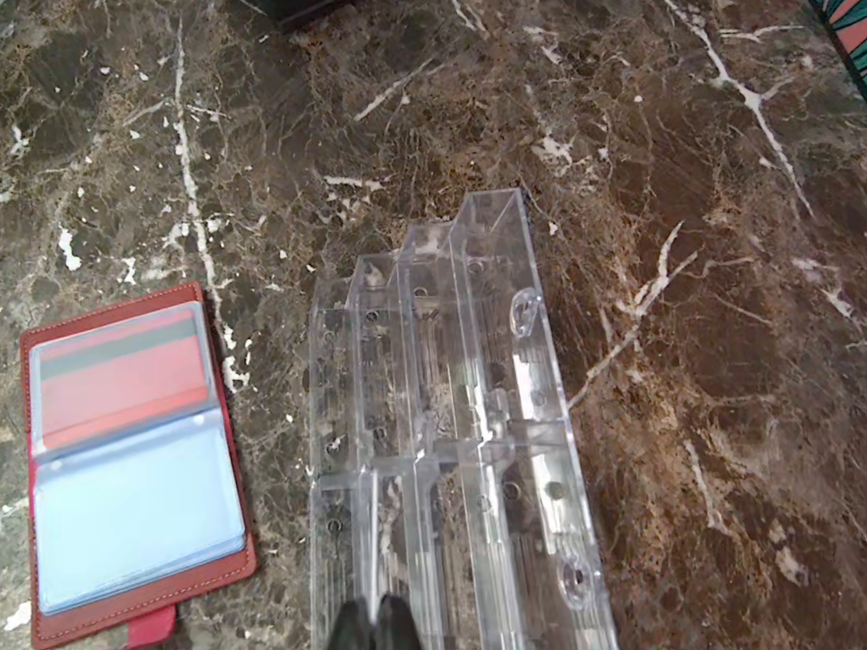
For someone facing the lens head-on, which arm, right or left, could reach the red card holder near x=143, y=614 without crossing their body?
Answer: Right.
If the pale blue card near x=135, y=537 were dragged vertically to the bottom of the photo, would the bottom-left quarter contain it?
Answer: Yes.
